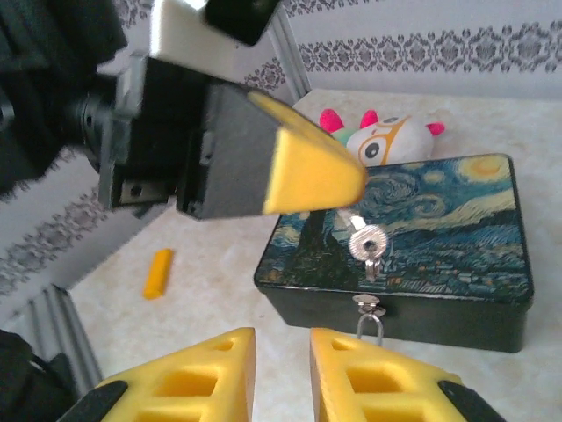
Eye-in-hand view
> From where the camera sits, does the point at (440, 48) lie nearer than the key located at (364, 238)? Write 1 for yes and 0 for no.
0
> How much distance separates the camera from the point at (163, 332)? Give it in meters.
0.472 meters or so.
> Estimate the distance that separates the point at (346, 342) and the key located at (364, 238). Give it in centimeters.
About 6.7 centimeters apart.
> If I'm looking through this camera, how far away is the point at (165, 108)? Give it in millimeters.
141 millimeters from the camera.
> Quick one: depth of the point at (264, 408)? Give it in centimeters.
The depth is 34.5 centimeters.
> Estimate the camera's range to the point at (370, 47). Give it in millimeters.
It's about 692 millimeters away.
